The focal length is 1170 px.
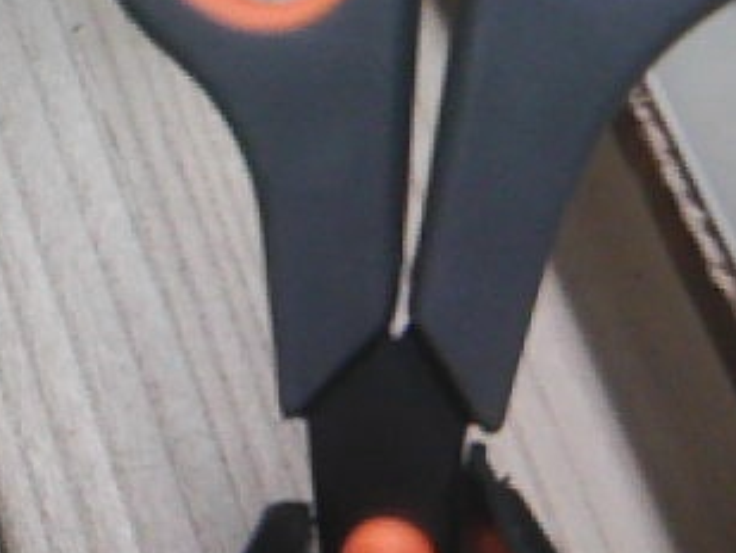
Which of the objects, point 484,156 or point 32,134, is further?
point 32,134

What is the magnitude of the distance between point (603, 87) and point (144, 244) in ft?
0.73

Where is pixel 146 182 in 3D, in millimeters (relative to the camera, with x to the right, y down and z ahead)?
(-58, -25, 306)

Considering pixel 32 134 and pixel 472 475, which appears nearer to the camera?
pixel 472 475

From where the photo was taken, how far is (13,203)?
0.956ft

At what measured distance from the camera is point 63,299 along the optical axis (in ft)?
0.94

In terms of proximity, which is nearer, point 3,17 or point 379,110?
point 379,110

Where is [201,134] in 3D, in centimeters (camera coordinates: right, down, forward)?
(-4.5, -3.8, 31.8)

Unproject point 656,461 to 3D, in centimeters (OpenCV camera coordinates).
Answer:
(8.0, 5.1, 32.6)

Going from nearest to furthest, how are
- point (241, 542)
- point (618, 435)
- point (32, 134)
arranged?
point (241, 542) < point (32, 134) < point (618, 435)

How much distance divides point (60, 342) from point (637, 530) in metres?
0.16

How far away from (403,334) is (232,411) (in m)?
0.20

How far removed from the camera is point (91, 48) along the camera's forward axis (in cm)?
31.7

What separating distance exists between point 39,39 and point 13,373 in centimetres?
9.3

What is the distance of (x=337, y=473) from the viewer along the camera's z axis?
105 mm

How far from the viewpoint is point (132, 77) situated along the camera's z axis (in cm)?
31.8

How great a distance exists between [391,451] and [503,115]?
0.03m

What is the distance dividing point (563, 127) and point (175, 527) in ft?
0.67

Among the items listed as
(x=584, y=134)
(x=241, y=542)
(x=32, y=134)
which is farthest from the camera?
(x=32, y=134)

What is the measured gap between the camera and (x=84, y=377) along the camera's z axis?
0.28 metres

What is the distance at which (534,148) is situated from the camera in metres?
0.09

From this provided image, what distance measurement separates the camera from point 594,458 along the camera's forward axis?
320 millimetres

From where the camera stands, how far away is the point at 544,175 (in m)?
0.09
